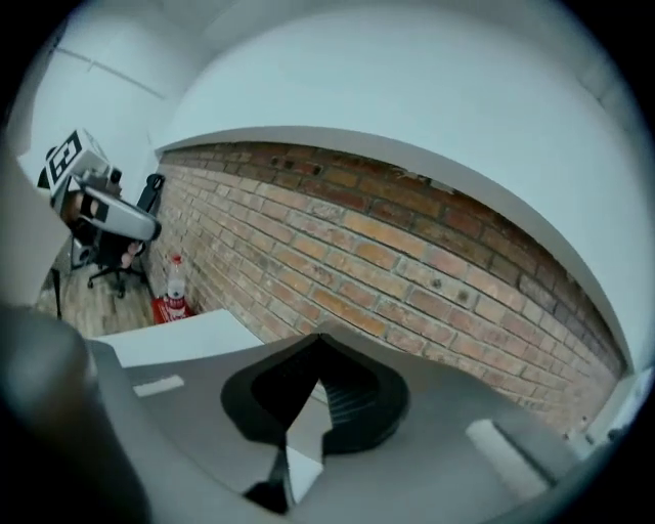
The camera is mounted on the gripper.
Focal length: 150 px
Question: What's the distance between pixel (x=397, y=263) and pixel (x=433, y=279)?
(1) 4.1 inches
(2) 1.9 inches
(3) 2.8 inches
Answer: 1

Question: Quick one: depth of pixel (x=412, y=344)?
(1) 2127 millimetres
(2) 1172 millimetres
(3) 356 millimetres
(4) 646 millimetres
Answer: 3

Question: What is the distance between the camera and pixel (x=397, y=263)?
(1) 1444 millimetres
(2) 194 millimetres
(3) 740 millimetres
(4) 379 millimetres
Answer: 4

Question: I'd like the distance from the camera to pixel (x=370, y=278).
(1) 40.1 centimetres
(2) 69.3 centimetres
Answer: 1

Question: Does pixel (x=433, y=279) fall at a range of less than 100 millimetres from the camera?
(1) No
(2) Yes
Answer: 1

